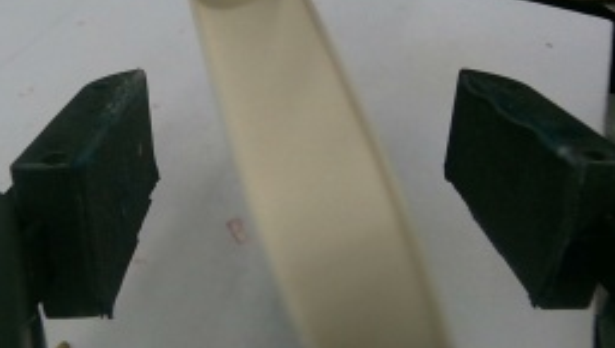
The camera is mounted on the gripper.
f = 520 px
> Depth-wise, the spot at pixel (529,13) or the spot at pixel (529,164): which comes first?
spot at pixel (529,164)
> I need the actual distance from the spot at pixel (529,13) to the spot at pixel (6,46), not the on-screen one. Measure in centimeters.
35.6
> Would you say the spot at pixel (409,51) or the spot at pixel (169,236) is farther from the camera?
spot at pixel (409,51)
> closer to camera: the spot at pixel (6,46) or the spot at pixel (243,205)?
spot at pixel (243,205)
> Please give distance of the spot at pixel (409,51) from the spot at pixel (169,236). Measure in centimeters.
19.2
> I'd like the distance from the camera to the spot at pixel (503,217). Measure in centimeters.
9.7
> What's the length of the vector from the spot at pixel (243,205) to the spot at pixel (529,164), in centimeters?
17.7
